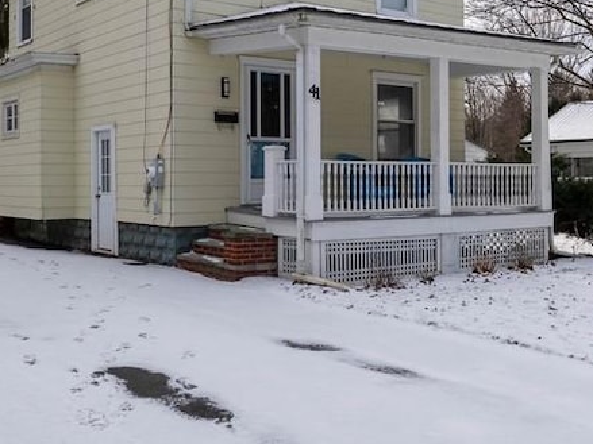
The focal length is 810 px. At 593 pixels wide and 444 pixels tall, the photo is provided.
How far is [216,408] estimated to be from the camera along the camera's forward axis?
5294 millimetres

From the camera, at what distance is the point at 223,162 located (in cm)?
1214

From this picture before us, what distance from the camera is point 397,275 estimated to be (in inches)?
430

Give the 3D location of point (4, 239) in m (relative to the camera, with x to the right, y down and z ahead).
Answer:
(-5.92, 0.34, 16.52)

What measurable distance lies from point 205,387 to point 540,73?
9019 mm

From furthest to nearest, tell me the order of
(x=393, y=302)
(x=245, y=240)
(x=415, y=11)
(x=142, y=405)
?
(x=415, y=11), (x=245, y=240), (x=393, y=302), (x=142, y=405)

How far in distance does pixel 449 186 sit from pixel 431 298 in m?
2.84

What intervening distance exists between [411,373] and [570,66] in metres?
16.4

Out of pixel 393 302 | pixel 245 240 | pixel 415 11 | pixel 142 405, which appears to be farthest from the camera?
pixel 415 11

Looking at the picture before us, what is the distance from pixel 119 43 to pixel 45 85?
214 cm

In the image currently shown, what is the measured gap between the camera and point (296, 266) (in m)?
10.5

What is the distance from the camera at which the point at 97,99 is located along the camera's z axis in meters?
13.8

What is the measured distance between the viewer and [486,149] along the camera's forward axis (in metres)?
46.2

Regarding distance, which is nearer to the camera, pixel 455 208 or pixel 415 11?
pixel 455 208

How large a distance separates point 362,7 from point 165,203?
4.94m

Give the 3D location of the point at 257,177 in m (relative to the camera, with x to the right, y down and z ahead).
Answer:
(-0.61, -0.70, 12.55)

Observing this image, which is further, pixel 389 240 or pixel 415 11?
pixel 415 11

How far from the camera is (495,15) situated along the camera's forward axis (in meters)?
19.4

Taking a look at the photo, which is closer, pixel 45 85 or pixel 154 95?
pixel 154 95

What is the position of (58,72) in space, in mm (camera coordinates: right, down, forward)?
(-4310, -2728, 14531)

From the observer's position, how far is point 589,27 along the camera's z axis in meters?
18.7

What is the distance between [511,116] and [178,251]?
3732cm

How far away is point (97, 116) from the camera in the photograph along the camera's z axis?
13.8 m
